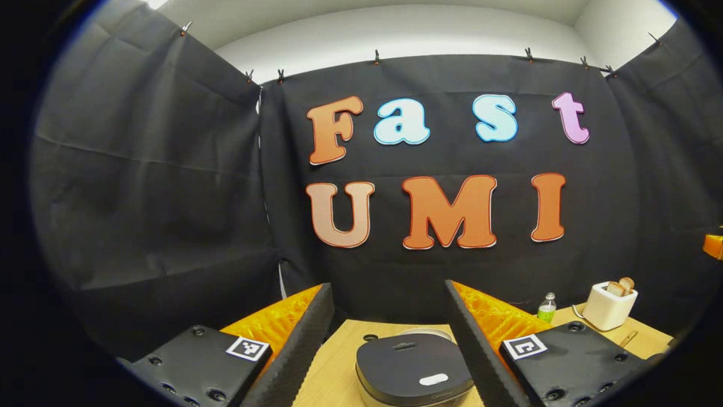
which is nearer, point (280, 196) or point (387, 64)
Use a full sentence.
Of point (387, 64) and point (280, 196), the one nearer the lens is point (387, 64).

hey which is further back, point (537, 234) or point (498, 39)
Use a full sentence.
Of point (537, 234) and point (498, 39), the more remote from the camera is point (498, 39).

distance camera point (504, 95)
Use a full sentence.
The z-distance from the camera to point (504, 95) is 73 cm.

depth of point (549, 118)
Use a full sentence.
In camera coordinates, point (549, 118) has a depth of 66 cm.

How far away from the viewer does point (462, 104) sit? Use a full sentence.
The camera sees point (462, 104) at a depth of 79 cm.

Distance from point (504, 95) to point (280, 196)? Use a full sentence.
The real-world distance between point (280, 196) and point (504, 95) is approximately 110 cm.

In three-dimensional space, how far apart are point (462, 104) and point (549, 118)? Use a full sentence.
Point (462, 104) and point (549, 118) sit about 37 cm from each other.

